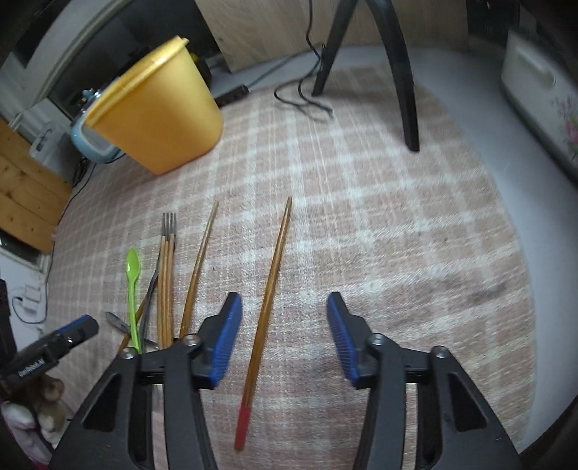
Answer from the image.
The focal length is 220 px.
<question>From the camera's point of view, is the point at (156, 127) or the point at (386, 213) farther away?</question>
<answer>point at (156, 127)</answer>
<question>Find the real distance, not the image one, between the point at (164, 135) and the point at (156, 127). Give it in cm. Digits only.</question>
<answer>1.6</answer>
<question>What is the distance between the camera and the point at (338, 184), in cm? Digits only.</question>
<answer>18.4</answer>
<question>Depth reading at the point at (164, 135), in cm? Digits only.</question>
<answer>20.4</answer>
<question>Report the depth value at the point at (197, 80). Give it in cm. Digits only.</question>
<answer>18.9</answer>
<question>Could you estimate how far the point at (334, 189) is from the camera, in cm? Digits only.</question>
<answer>18.3</answer>
